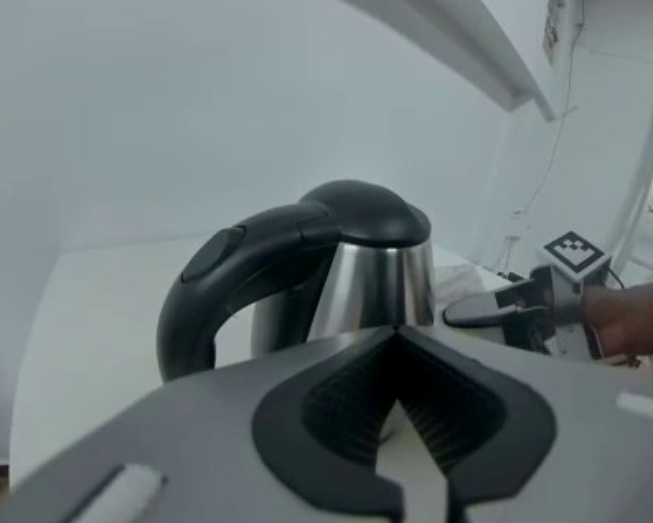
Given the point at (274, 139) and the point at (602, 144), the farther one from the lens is the point at (602, 144).
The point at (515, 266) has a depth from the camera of 157.5cm.
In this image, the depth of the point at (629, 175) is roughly 75.6cm.
